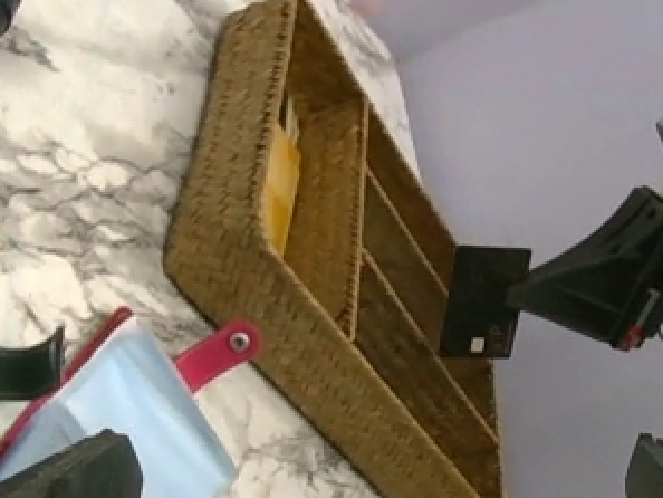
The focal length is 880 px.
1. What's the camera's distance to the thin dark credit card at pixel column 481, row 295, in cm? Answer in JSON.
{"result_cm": 59}
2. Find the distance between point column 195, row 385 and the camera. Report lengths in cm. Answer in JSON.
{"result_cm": 45}
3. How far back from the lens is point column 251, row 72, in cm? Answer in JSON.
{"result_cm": 55}
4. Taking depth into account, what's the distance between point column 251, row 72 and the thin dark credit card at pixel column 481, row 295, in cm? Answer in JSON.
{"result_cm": 21}
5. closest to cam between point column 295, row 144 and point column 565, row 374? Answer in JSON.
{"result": "point column 295, row 144"}
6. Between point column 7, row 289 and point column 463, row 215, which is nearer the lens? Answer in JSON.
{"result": "point column 7, row 289"}
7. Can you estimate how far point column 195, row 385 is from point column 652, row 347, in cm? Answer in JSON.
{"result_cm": 54}
